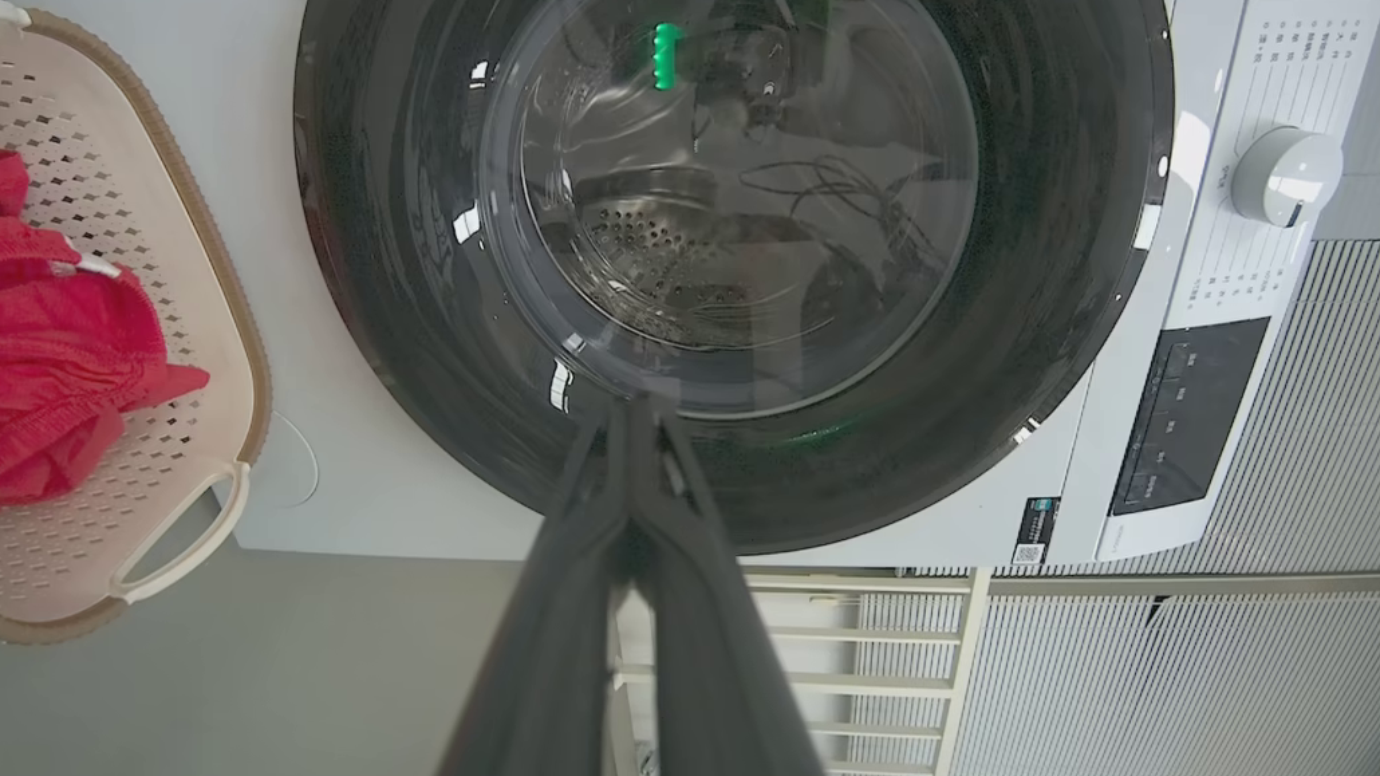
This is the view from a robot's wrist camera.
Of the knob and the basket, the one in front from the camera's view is the knob.
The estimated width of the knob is 4.4 centimeters.
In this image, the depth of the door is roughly 38.9 centimeters.
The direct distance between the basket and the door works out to 13.9 centimeters.
